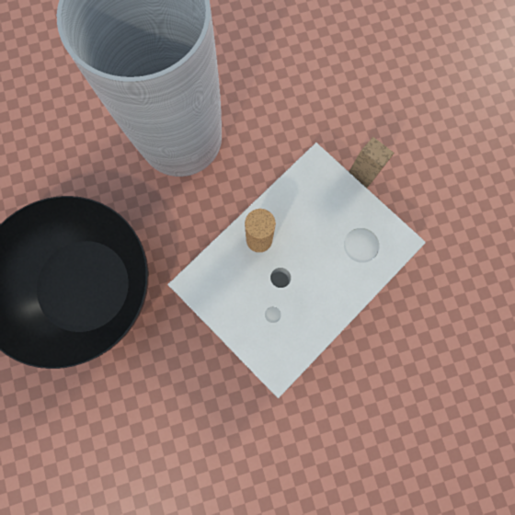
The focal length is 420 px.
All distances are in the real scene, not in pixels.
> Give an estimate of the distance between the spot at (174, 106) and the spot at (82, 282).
19.0cm
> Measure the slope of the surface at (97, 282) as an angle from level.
0 deg
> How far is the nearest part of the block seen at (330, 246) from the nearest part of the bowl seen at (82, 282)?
1.5cm
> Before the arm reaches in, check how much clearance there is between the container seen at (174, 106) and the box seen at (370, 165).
11.9cm
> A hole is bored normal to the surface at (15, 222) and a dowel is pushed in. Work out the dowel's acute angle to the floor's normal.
78 deg
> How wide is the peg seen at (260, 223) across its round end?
2.2cm
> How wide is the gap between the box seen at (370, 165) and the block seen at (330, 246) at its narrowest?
0.5cm
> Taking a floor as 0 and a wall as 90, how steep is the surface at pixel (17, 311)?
49 deg
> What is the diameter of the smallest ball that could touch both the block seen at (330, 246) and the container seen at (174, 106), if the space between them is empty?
6.3cm
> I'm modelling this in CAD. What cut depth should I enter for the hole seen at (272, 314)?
0.3cm
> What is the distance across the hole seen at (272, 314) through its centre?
1.3cm
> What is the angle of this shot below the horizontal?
79 deg
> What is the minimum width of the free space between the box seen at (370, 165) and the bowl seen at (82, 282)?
19.0cm
